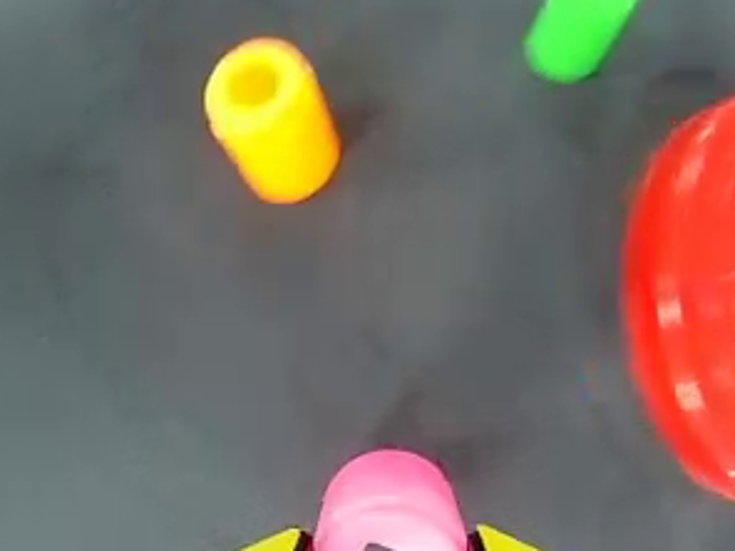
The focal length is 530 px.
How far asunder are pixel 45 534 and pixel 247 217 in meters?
0.15

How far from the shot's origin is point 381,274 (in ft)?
0.56

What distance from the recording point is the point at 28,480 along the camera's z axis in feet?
0.56

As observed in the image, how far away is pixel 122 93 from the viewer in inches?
7.31

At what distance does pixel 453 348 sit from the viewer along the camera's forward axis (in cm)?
16.6

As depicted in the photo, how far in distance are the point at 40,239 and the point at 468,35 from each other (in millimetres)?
180

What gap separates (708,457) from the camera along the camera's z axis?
5.53 inches

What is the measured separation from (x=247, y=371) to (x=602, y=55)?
0.17m

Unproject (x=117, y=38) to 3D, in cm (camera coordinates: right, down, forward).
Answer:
(-10.6, -10.4, 19.0)

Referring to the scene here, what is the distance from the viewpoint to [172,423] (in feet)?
0.55

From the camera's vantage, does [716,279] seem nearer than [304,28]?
Yes

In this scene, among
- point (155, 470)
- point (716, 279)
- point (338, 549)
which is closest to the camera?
point (338, 549)

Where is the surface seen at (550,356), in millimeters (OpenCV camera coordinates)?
(60, 26, 163)

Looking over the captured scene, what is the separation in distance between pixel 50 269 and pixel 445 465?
0.538 feet

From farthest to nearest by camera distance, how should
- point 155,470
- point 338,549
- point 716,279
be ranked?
point 155,470 > point 716,279 > point 338,549

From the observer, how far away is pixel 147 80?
0.18 m

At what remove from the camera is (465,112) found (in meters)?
0.17

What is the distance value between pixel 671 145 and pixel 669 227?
0.121ft

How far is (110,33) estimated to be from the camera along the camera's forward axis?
19.1 cm

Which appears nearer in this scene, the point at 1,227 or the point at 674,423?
the point at 674,423

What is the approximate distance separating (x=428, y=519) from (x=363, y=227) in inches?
3.88

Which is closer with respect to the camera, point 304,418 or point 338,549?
point 338,549

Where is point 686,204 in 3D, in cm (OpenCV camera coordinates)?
(10.2, -2.6, 14.7)
